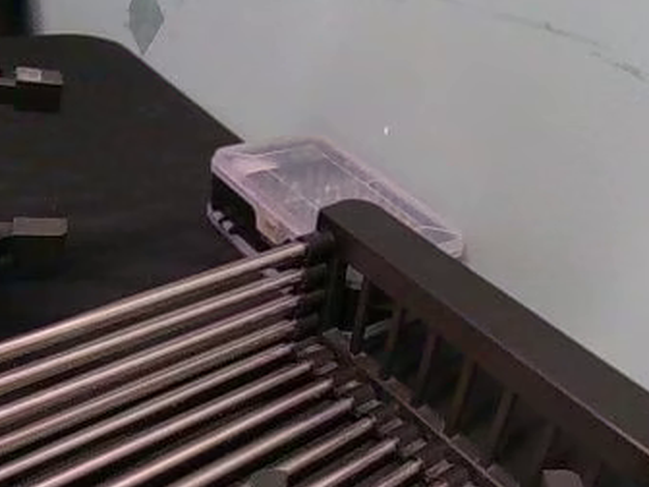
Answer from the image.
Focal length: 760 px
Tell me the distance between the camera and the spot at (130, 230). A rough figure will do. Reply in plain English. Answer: Roughly 50 cm from the viewpoint.
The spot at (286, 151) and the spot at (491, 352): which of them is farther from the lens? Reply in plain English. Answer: That would be the spot at (286, 151).
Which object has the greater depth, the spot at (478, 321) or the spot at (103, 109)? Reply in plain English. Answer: The spot at (103, 109) is further.
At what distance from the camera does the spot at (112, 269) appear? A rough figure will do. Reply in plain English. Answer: Close to 46 cm.
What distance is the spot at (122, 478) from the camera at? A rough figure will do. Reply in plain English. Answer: Approximately 32 cm.
